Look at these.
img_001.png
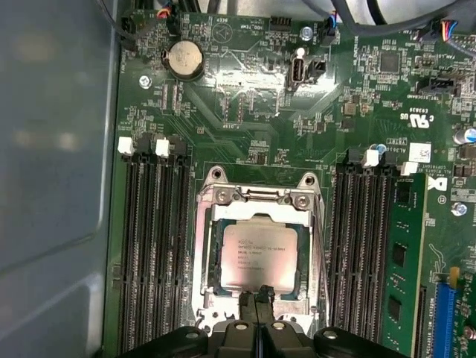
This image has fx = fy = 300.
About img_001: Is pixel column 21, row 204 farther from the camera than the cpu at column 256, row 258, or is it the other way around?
The cpu at column 256, row 258.
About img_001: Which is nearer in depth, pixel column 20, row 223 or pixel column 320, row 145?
Pixel column 20, row 223.
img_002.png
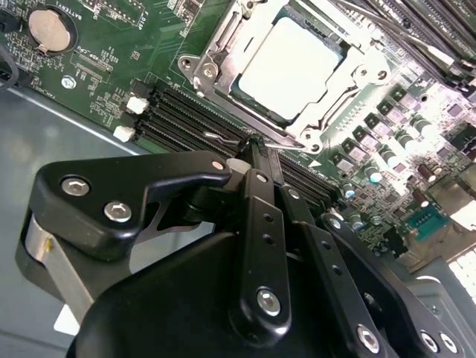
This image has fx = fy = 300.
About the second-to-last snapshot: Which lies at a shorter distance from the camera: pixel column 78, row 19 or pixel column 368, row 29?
Pixel column 78, row 19.
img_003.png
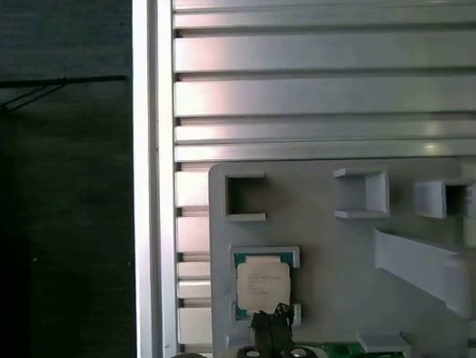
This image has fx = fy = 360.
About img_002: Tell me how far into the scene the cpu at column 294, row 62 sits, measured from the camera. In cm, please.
15.5 cm.
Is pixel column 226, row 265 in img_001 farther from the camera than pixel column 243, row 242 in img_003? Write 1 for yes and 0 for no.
0
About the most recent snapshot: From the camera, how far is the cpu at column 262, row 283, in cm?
29.2 cm.
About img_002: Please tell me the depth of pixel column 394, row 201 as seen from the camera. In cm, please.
21.8 cm.
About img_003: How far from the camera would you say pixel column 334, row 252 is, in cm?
30.7 cm.
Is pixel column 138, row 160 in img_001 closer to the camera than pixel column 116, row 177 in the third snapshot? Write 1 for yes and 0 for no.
1
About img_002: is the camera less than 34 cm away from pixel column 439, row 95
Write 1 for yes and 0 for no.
1
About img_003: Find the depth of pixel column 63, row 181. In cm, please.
119.1 cm.
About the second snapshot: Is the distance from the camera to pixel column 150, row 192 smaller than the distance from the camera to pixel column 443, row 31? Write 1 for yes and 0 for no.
1
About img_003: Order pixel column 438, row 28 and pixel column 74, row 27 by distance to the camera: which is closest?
Pixel column 438, row 28.
